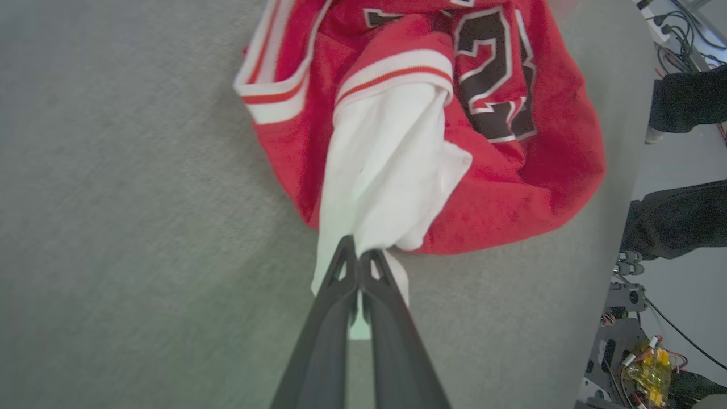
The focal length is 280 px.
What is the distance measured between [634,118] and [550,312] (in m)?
0.264

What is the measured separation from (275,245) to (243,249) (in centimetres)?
1.7

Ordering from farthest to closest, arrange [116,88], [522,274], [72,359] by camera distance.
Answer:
[522,274]
[116,88]
[72,359]

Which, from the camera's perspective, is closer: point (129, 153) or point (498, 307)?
point (129, 153)

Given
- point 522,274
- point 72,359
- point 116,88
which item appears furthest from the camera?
point 522,274

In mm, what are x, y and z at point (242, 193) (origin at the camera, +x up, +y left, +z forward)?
(3, 68, 160)

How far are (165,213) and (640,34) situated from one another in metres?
0.571

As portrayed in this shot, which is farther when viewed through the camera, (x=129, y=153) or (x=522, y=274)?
(x=522, y=274)

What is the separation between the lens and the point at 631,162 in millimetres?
292

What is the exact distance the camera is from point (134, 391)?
12.6 cm

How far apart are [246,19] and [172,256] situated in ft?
0.548

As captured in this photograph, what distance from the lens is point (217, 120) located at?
0.169 metres

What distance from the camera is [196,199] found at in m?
0.154

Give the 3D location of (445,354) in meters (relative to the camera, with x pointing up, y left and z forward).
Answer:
(-0.098, -0.052, 0.174)

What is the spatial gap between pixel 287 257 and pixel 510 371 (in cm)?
17.1

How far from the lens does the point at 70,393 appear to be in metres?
0.119

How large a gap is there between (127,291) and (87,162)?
75 mm

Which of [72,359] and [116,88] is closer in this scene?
[72,359]

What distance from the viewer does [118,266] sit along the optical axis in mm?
137

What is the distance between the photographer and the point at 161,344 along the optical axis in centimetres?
13.3

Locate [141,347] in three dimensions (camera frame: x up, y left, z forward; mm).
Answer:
(-72, 107, 131)

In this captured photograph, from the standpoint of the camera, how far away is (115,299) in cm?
13.3

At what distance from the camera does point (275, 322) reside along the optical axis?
0.148m
